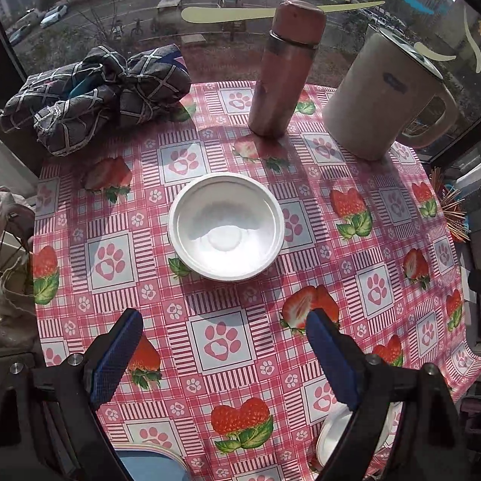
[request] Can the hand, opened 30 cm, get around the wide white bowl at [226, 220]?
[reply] Yes
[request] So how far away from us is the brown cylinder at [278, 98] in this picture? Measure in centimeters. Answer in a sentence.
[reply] The depth of the brown cylinder at [278, 98] is 27.7 cm.
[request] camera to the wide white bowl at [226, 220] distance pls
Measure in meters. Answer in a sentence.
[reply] From the lens, the wide white bowl at [226, 220] is about 0.311 m away.
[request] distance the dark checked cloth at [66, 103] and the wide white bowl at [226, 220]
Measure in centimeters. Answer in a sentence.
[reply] Measured in 3D, the distance from the dark checked cloth at [66, 103] to the wide white bowl at [226, 220] is 28.4 cm.
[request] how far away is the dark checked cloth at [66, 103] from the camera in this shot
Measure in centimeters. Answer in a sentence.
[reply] The distance between the lens and the dark checked cloth at [66, 103] is 21.2 cm.
